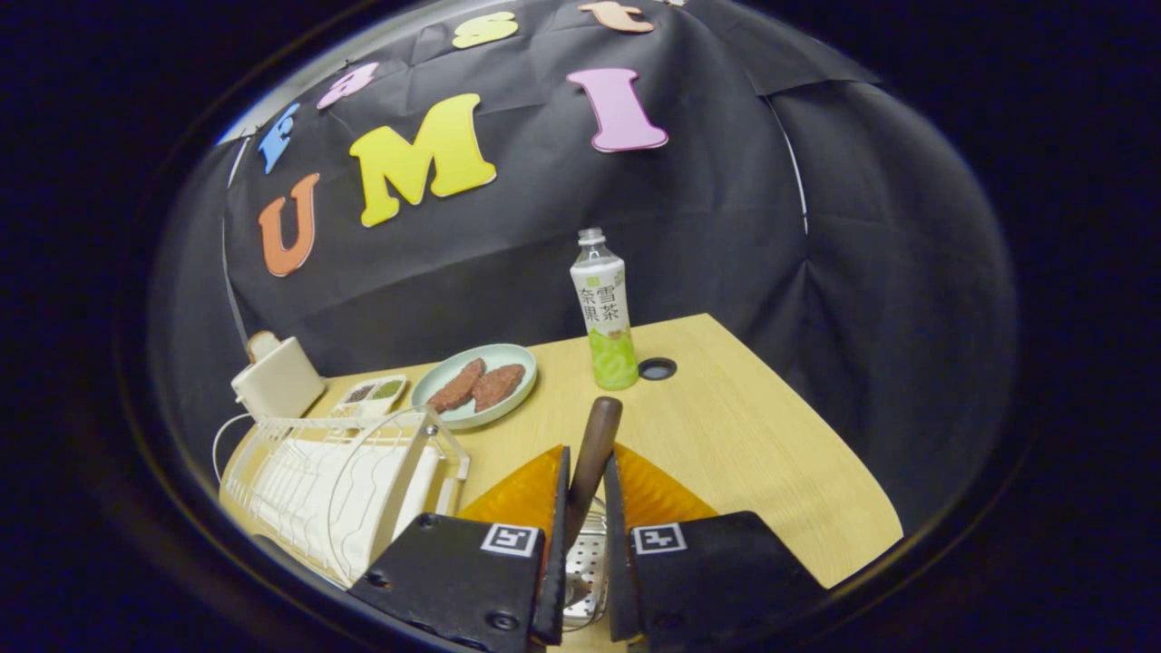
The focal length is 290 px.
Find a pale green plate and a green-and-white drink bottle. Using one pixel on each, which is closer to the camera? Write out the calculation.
Pale green plate: at (435, 385), depth ≈ 43.6 cm
Green-and-white drink bottle: at (606, 317), depth ≈ 31.4 cm
Compare the depths: 31.4 < 43.6
Closer: green-and-white drink bottle
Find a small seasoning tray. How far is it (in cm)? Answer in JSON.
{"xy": [370, 394], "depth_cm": 42.5}
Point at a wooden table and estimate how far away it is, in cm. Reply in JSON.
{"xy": [753, 435], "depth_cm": 23.5}
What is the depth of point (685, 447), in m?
0.25
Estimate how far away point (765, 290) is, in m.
0.63
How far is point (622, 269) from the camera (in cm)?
29.9
